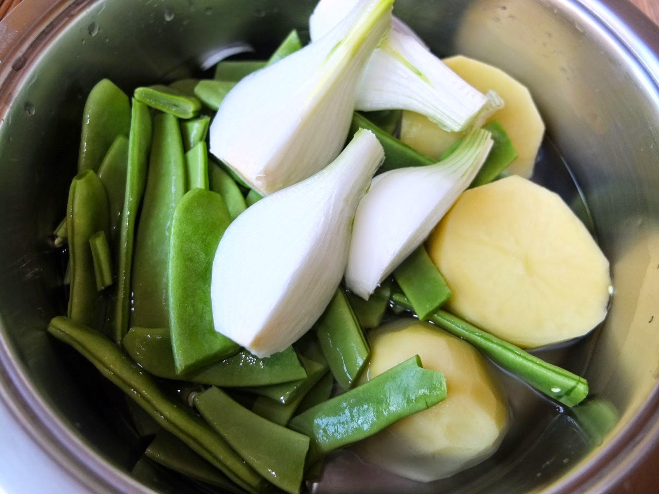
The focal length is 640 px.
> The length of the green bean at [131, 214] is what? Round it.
~0.08 m
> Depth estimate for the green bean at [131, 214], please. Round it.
~0.20 m
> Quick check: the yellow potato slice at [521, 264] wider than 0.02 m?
Yes
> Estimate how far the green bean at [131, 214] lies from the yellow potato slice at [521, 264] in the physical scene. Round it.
~0.13 m
